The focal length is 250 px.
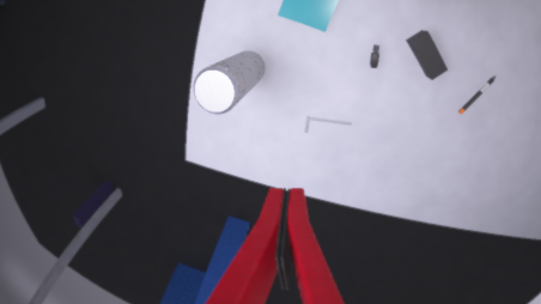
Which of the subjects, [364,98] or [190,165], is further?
[190,165]

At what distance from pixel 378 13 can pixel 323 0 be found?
80 mm

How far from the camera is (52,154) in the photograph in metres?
1.82

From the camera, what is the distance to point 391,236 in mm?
1490

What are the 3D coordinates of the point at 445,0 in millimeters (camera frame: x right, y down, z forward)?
(244, -223, 252)

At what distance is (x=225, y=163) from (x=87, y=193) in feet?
7.32

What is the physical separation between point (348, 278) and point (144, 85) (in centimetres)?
199.5

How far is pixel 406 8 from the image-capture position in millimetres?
276

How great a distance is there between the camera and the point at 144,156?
1528 mm

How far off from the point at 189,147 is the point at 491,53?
0.56 m

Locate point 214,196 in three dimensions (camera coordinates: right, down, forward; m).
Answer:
(-0.359, 0.284, 1.569)

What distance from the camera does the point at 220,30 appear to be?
0.35 m

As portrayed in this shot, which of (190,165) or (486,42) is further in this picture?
(190,165)

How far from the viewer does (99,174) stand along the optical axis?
1738 millimetres

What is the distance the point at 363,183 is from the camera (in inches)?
16.92

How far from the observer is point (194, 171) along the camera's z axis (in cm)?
149.9
